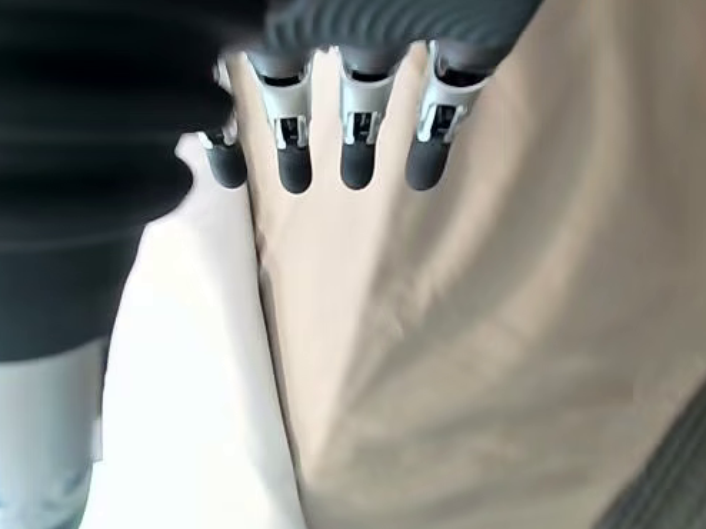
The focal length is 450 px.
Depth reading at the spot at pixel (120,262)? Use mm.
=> 61
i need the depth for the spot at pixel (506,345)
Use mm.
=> 315
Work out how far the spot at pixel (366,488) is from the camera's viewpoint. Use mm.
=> 326
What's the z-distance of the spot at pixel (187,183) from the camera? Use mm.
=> 65
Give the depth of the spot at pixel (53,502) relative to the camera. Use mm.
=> 68
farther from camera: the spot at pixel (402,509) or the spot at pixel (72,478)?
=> spot at pixel (402,509)
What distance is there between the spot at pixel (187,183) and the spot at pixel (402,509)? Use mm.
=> 348
